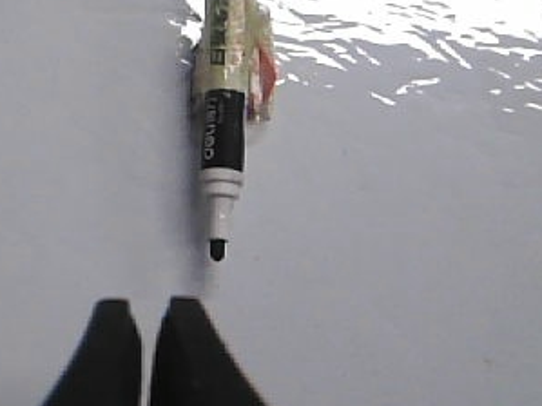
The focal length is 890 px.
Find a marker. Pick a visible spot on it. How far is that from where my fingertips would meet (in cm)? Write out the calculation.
Where the fingertips would meet: at (145, 362), depth: about 11.6 cm
Marker: at (225, 49), depth: about 30.7 cm
Ahead = object depth - fingertip depth = 30.7 - 11.6 = 19.1 cm
Right of the fingertips: about 2.7 cm
Down from the fingertips: about -5.3 cm
Distance = sqrt(ahead^2 + right^2 + down^2) = sqrt(19.1^2 + 2.7^2 + (-5.3)^2) = 20.0 cm
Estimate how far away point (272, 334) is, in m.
0.297
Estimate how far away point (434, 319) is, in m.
0.300
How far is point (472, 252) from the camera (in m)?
0.309
